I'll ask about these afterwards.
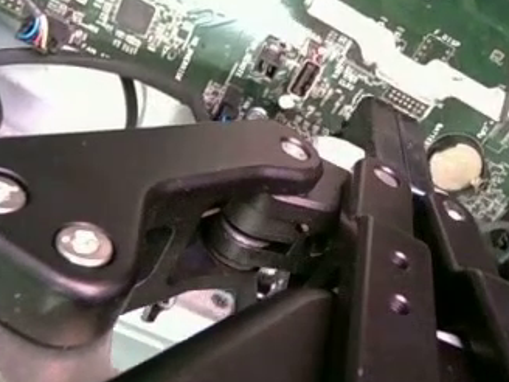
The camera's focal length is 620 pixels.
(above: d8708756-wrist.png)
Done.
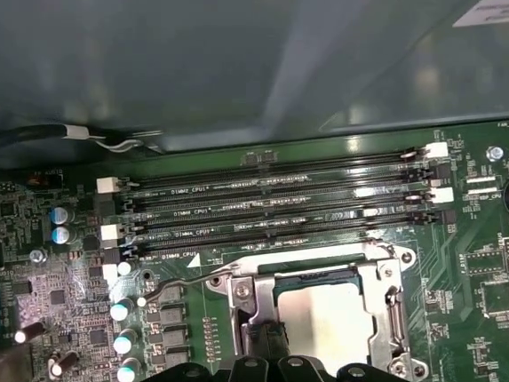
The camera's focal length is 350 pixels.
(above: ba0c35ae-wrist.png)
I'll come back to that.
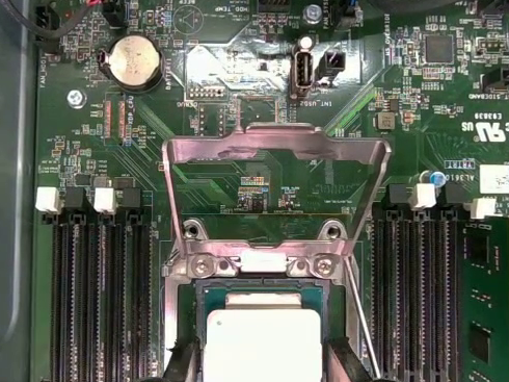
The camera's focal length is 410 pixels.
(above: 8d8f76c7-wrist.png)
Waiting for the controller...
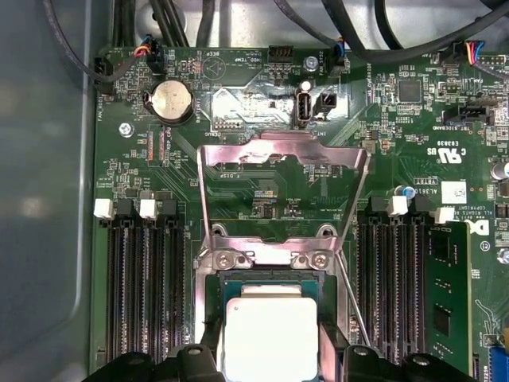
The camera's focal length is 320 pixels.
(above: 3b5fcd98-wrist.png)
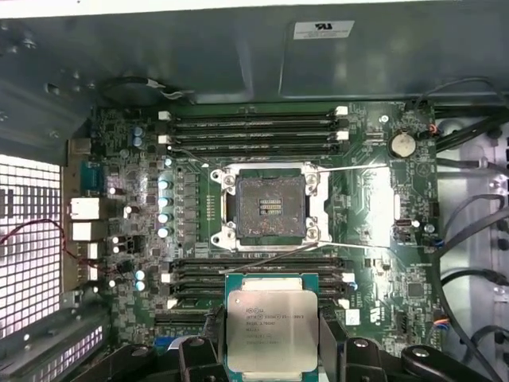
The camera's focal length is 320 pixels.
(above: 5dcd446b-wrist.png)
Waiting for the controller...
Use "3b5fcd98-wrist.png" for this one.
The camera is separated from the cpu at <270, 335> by 144 mm.
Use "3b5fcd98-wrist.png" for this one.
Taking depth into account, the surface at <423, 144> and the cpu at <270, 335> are 122 mm apart.
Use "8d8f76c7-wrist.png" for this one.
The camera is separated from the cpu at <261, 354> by 150 mm.
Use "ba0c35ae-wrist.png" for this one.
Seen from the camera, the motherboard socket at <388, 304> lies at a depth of 167 mm.
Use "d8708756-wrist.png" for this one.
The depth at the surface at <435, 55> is 201 mm.
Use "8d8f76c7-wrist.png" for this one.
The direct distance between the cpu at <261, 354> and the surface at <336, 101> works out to 101 mm.
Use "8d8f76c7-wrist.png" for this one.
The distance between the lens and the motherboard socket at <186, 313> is 160 mm.
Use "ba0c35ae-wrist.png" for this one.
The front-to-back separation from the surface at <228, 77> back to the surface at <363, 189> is 79 mm.
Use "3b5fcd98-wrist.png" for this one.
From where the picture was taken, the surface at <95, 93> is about 162 mm away.
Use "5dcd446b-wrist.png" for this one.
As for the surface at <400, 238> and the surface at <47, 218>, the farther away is the surface at <400, 238>.
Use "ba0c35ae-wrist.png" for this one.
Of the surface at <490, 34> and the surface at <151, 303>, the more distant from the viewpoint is the surface at <151, 303>.
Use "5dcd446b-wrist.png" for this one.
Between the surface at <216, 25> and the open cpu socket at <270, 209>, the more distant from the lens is the open cpu socket at <270, 209>.
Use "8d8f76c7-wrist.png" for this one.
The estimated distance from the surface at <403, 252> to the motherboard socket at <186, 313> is 88 mm.
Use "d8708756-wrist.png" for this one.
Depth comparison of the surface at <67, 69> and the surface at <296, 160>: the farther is the surface at <67, 69>.
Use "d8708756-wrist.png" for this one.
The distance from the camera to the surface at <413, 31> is 198 mm.
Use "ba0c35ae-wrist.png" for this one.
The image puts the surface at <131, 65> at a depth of 80 mm.
